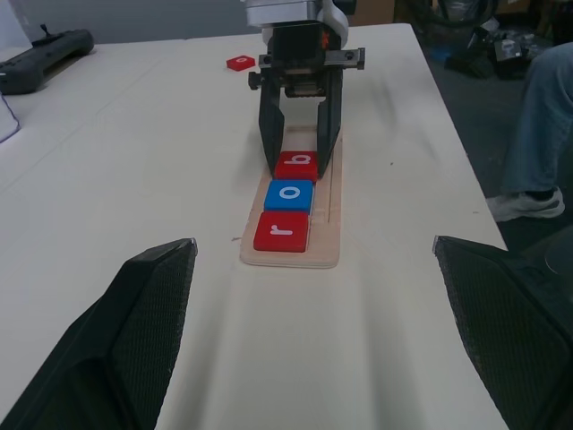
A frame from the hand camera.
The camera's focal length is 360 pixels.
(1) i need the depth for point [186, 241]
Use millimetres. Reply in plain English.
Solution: The distance between the lens and point [186, 241] is 100 mm.
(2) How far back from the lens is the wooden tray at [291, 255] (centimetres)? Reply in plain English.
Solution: The estimated depth of the wooden tray at [291, 255] from the camera is 20.6 cm.
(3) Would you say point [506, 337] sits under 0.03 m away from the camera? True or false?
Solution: False
